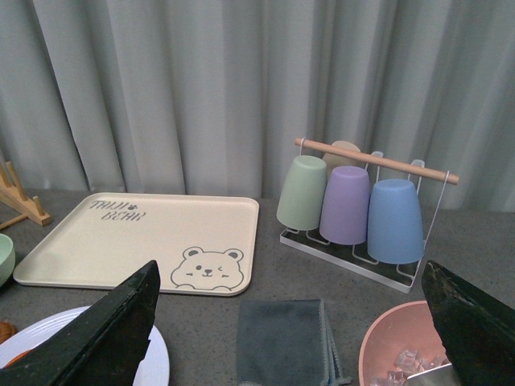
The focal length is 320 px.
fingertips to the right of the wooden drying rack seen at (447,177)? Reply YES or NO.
NO.

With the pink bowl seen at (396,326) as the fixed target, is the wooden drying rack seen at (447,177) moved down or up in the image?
down

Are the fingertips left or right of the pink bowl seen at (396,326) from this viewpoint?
left

